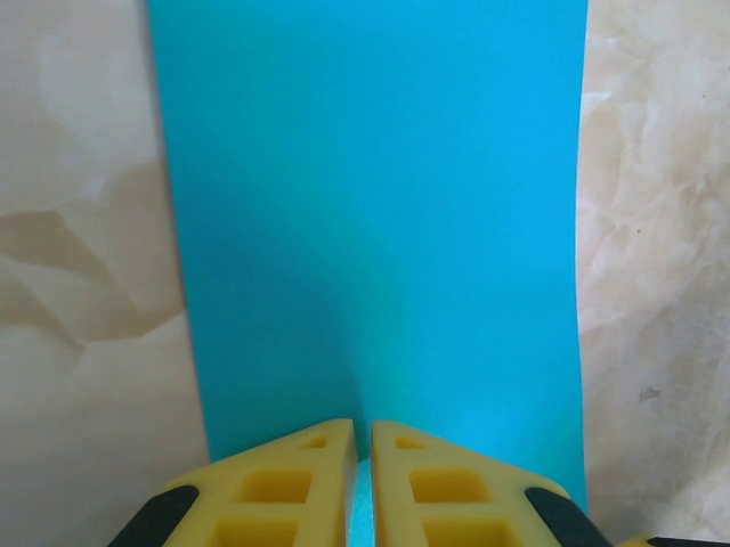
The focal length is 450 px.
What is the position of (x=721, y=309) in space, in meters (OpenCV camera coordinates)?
(0.137, 0.012, 0.168)

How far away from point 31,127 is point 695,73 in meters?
0.16

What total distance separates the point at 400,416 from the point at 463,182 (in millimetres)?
51

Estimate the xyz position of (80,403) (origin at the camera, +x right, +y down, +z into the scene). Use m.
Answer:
(-0.042, 0.019, 0.067)

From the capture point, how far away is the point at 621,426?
0.487 ft

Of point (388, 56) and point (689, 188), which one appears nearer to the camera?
point (388, 56)

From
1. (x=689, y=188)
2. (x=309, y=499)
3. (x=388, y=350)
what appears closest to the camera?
(x=309, y=499)

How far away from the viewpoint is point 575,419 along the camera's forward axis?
13.1 cm

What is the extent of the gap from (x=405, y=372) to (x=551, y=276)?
46 millimetres

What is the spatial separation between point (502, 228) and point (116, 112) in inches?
3.00

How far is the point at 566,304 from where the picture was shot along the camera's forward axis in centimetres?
11.7

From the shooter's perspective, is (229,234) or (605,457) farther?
(605,457)

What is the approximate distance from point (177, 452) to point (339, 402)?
3.0cm

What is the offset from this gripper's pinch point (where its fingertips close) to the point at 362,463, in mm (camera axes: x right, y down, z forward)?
(0, 5, 1)

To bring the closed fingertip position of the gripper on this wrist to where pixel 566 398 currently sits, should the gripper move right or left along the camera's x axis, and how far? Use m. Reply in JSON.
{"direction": "right", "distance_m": 0.058}

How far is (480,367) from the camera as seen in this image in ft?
0.34

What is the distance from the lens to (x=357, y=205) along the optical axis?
81mm

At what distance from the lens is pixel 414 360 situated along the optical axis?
0.10m

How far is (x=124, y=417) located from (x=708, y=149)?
17.5 cm

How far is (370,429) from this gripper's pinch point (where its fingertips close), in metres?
0.003

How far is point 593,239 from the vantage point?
0.394 feet

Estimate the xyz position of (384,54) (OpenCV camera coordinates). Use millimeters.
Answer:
(5, -39, 77)

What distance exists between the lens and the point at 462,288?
9.7cm

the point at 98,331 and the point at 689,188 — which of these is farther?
the point at 689,188

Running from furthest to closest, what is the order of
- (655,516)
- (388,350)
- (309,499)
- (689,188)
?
(655,516) → (689,188) → (388,350) → (309,499)

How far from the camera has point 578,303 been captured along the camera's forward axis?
123 millimetres

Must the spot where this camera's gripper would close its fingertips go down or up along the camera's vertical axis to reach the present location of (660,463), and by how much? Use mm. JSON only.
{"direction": "down", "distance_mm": 37}
